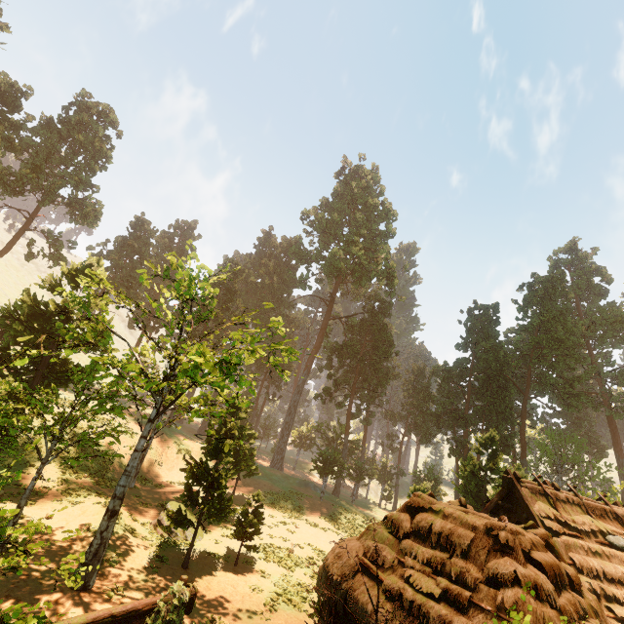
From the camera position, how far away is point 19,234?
32.6 meters

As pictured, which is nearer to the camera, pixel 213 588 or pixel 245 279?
pixel 213 588

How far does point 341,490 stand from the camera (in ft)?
168

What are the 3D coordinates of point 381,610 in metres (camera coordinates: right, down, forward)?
(1.79, 7.66, 8.00)

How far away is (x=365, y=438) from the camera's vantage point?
162ft

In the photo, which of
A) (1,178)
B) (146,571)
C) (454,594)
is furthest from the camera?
(1,178)

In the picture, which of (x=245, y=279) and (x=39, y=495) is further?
(x=245, y=279)

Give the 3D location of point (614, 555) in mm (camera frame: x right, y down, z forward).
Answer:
(12136, 9752, 12508)

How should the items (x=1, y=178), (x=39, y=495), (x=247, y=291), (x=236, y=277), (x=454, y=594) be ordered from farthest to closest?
(x=247, y=291), (x=236, y=277), (x=1, y=178), (x=39, y=495), (x=454, y=594)

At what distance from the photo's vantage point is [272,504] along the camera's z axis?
30641 millimetres

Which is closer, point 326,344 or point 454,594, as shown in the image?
point 454,594

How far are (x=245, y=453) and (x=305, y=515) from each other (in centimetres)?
887

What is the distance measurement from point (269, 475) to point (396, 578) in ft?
106

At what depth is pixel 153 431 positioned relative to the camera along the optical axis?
82.0 ft

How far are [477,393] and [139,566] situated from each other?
50.5 m

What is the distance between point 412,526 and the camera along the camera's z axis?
9633 millimetres

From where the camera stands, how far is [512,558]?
7.93m

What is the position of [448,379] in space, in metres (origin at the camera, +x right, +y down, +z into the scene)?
(24.13, 12.02, 55.34)

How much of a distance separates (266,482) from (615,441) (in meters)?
54.5

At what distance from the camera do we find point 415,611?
25.1 feet

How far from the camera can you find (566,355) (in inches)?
1960

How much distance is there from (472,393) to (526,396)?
7.77m

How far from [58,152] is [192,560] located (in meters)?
38.9
